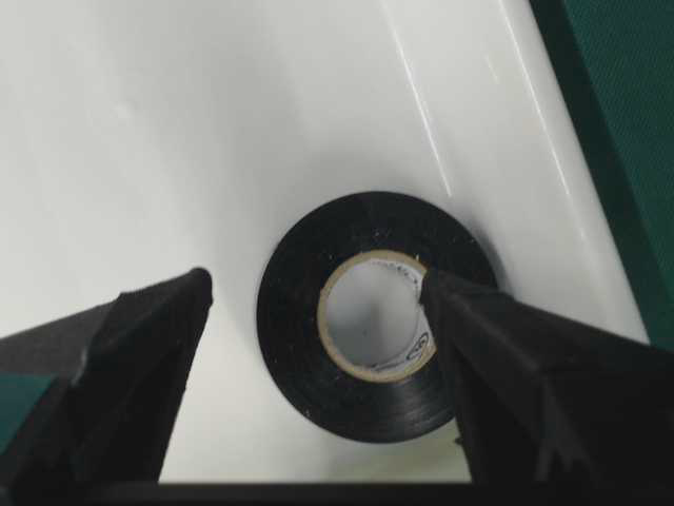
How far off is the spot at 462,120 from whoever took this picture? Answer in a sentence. That's 8.1 inches.
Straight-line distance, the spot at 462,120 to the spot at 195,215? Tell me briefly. ~3.4 inches
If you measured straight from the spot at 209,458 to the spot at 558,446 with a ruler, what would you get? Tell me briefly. 5.2 inches
